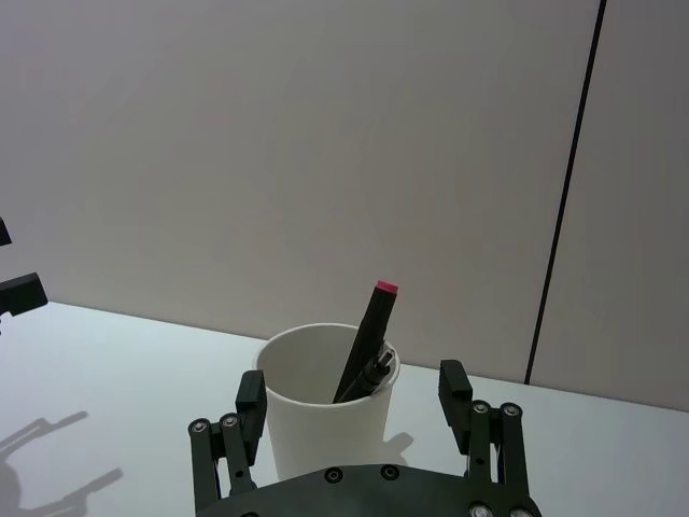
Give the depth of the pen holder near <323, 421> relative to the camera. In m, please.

0.230 meters or so.

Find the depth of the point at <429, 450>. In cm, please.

The camera is 34.2 centimeters from the point at <429, 450>.

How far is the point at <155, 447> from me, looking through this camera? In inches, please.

Estimated at 13.5 inches.

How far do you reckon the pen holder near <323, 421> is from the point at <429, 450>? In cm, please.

15.4 centimeters or so.

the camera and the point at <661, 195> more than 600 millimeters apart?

no

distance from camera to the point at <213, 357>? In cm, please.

I'd say 45.7 centimeters.

